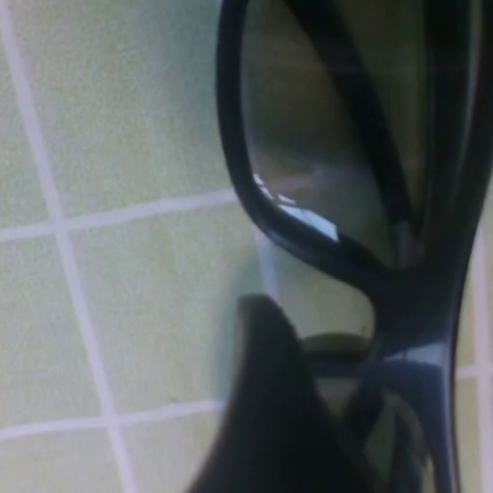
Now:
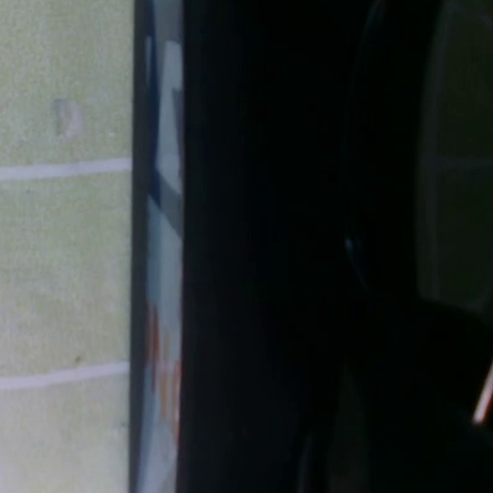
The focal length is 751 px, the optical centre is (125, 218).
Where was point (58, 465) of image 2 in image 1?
out of view
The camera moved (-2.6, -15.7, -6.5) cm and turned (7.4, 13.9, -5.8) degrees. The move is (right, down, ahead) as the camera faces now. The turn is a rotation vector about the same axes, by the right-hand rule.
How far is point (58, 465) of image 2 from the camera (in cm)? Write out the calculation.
Same point in image 1: out of view, so can't triangulate
Estimated depth ≈ 17.3 cm
